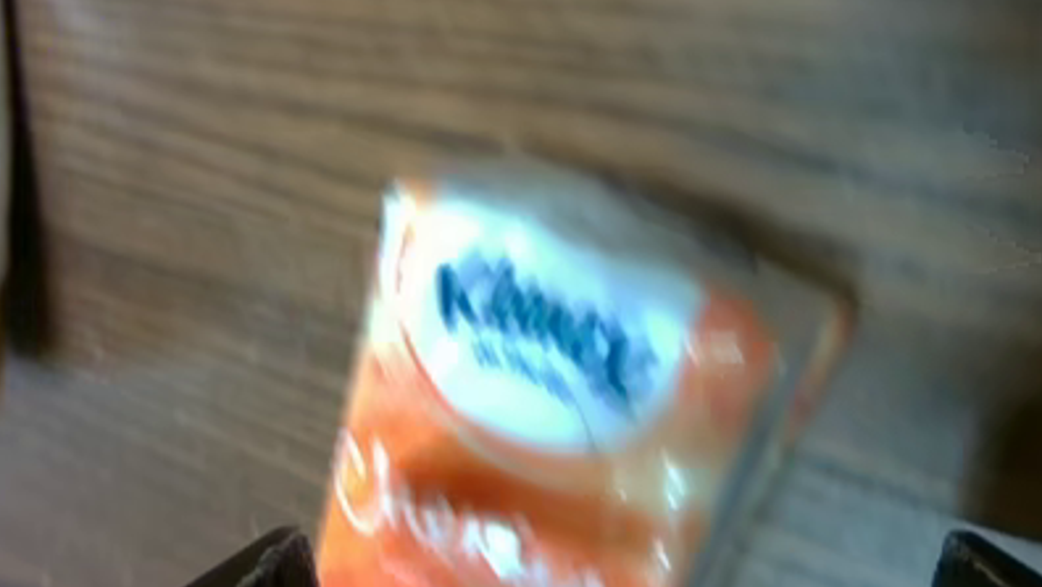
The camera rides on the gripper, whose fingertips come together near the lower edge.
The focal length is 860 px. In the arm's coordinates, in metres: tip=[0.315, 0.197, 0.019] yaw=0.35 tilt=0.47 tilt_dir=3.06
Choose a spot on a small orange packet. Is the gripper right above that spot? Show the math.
Small orange packet: at (601, 356)
Where the gripper would land: (624, 569)
Error right in the image ≈ -0.002 m
Error up in the image ≈ 0.025 m
Image right, in the arm's axes = (cos(yaw), sin(yaw)) = (cos(0.35), sin(0.35)) = (0.939, 0.343)
Image up, in the arm's axes = (-sin(yaw), cos(yaw)) = (-0.343, 0.939)
Move = error right × image right + error up × image up = -0.002 × (0.939, 0.343) + 0.025 × (-0.343, 0.939) = (-0.010, 0.023) m
Goal = tip + move = (0.315, 0.197) + (-0.010, 0.023) = (0.305, 0.220) m
Length of the move = √((-0.010)² + 0.023²) = 0.025 m
Lined up (within 0.02 m)? 0.025 ≥ 0.02, so no
